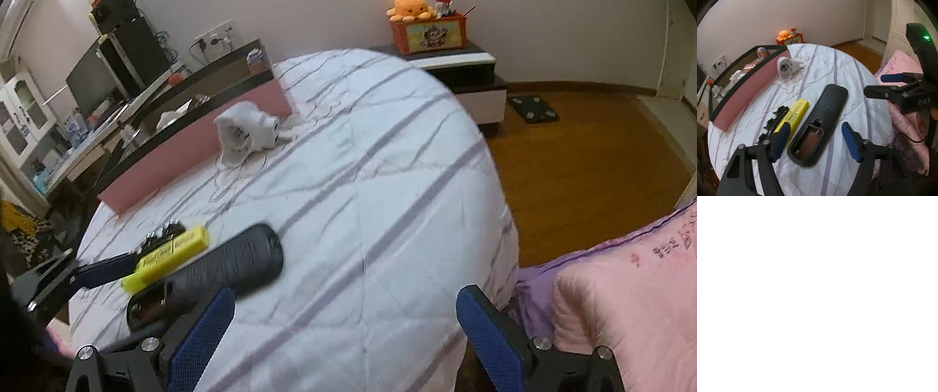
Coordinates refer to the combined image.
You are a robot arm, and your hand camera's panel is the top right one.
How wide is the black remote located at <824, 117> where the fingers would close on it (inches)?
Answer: 1.7 in
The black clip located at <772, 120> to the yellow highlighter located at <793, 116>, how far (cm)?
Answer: 3.9 cm
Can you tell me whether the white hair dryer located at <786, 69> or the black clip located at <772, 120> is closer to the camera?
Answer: the black clip
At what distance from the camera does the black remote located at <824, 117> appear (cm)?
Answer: 13.1 cm
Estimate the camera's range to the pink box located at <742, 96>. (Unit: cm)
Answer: 16.1 cm
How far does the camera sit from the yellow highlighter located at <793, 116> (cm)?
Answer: 13.9 cm
